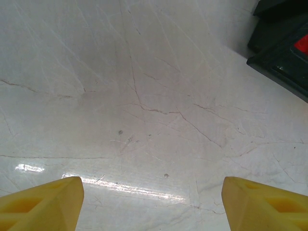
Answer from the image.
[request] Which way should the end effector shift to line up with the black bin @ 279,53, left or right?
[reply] right
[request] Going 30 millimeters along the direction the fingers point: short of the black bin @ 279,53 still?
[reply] yes
